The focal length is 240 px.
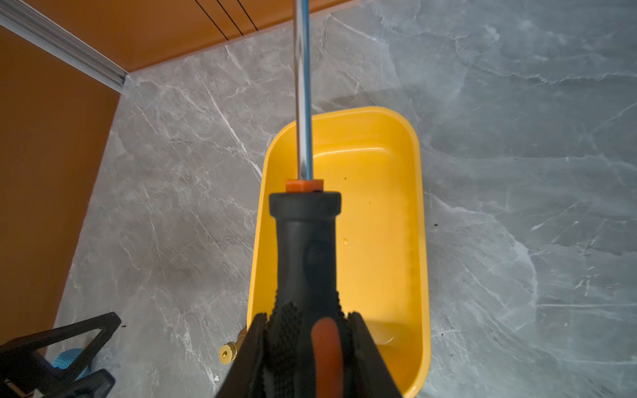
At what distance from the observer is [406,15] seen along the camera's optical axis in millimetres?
319

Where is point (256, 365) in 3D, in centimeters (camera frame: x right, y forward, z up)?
(-1.7, 6.7, -4.3)

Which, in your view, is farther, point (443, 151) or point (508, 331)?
point (443, 151)

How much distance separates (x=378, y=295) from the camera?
258 millimetres

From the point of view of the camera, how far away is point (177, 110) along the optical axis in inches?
17.91

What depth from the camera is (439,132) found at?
271mm

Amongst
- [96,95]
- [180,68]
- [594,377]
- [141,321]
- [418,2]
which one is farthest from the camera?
[96,95]

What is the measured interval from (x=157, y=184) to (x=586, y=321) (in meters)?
0.575

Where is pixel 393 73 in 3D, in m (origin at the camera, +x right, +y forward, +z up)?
(0.098, 0.307, 0.155)

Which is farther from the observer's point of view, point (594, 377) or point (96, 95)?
point (96, 95)

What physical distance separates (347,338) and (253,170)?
1.017ft

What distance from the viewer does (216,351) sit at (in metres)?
0.317

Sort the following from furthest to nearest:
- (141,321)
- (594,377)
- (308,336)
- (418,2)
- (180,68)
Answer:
(180,68)
(141,321)
(418,2)
(594,377)
(308,336)

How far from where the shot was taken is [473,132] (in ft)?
0.846

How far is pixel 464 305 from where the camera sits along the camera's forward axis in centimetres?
23.0

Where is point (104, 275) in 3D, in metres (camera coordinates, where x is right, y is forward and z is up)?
(-0.386, 0.429, -0.129)

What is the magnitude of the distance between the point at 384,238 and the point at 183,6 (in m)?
0.510

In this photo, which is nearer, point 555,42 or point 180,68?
point 555,42

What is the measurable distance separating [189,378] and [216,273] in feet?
0.420

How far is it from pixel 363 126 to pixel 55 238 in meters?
0.652

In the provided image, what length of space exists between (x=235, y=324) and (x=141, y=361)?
0.573 feet

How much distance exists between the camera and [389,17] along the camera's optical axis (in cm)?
32.8

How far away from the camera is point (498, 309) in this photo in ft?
0.723
